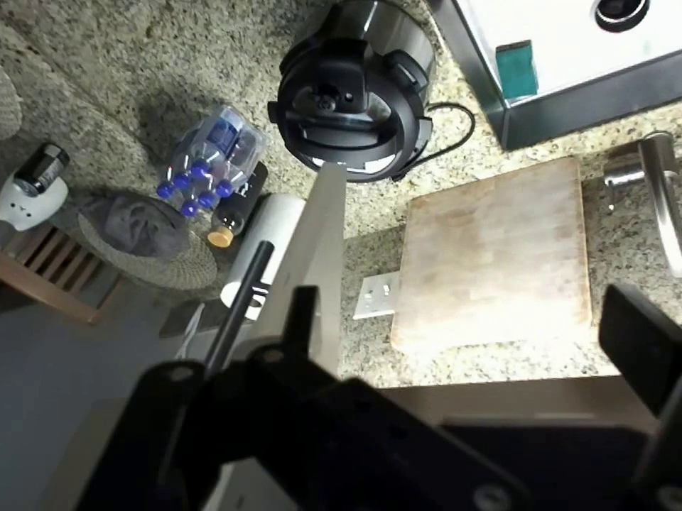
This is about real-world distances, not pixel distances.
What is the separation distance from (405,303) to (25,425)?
5.234 feet

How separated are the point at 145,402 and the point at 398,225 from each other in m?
1.223

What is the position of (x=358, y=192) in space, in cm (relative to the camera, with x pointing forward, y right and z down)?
(124.9, 4.3, -15.1)

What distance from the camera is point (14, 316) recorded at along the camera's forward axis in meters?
2.717

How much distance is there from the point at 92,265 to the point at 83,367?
37.5cm

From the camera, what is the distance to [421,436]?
8.3cm

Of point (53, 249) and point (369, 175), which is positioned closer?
point (369, 175)

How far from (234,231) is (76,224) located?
57.9cm

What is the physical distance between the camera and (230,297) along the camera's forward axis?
3.980 ft

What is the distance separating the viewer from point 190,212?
1178 millimetres

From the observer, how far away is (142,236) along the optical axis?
4.316 feet

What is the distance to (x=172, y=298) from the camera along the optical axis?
69.09 inches

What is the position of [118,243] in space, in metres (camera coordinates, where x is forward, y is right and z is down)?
(1.361, -0.565, -0.032)

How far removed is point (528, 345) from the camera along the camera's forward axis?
90.2 centimetres

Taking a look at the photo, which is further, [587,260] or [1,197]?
[1,197]

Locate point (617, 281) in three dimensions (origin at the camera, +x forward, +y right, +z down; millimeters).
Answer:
(876, 477, 45)

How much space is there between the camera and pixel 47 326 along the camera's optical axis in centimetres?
238.1

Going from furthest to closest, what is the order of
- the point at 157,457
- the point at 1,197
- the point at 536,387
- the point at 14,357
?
the point at 14,357 > the point at 1,197 > the point at 536,387 > the point at 157,457

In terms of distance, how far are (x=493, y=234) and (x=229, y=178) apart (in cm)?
55.4

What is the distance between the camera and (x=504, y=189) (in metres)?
1.072

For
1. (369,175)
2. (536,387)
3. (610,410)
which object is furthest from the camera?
(369,175)

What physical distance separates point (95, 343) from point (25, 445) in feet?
1.275

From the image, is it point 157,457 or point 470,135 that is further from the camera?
point 470,135
